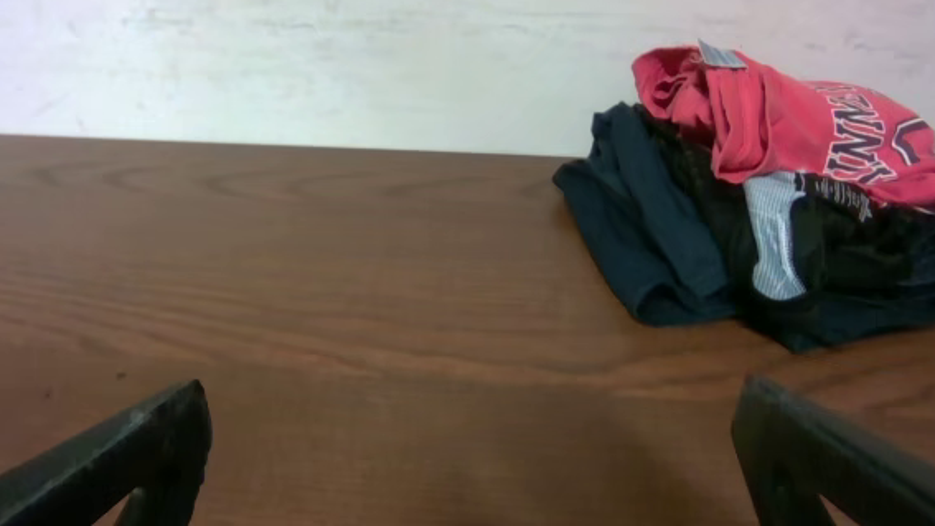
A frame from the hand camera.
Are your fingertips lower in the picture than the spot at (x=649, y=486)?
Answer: no
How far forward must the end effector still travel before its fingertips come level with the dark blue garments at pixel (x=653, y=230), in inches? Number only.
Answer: 11.0
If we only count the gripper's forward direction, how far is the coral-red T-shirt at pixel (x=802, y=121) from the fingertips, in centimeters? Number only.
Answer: 31.6
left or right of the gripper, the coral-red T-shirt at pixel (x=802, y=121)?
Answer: right
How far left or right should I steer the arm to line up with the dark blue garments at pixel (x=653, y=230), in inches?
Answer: 5.2 right
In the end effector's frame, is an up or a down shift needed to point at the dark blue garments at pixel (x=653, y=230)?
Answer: down
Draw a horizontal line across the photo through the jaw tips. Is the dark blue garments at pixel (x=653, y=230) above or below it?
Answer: above
